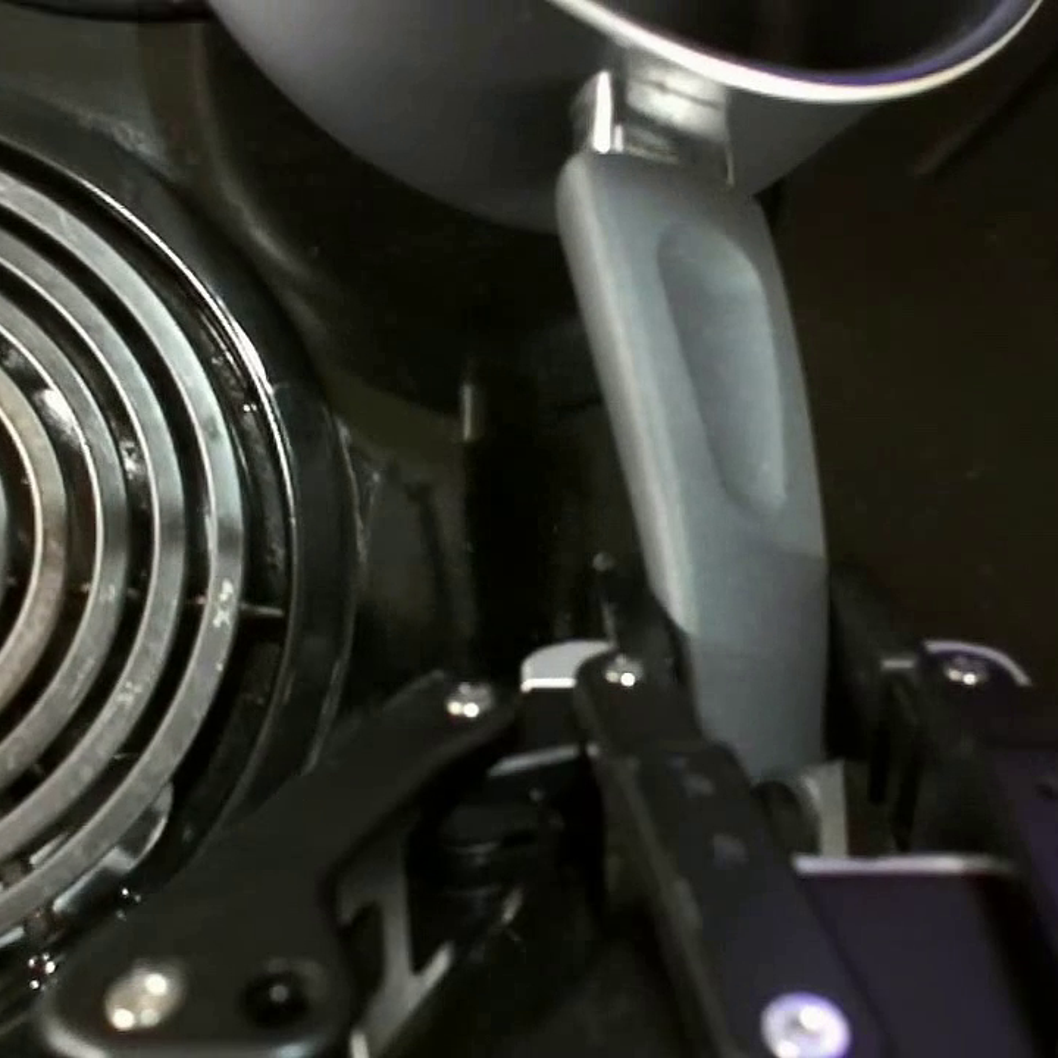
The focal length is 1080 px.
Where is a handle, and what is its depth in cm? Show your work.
Pixel: (678, 281)
Edge pixels: (646, 158), (801, 765)
Size in the image = √((801 − 646)² + (765 − 158)²) = 626 px
Physical size ≈ 9.2 cm
Distance = focal length × physical size ÷ size in the image = 1080 × 9.2 ÷ 626 = 15.9 cm
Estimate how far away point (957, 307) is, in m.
0.30
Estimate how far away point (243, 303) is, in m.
0.25
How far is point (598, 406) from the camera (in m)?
0.27
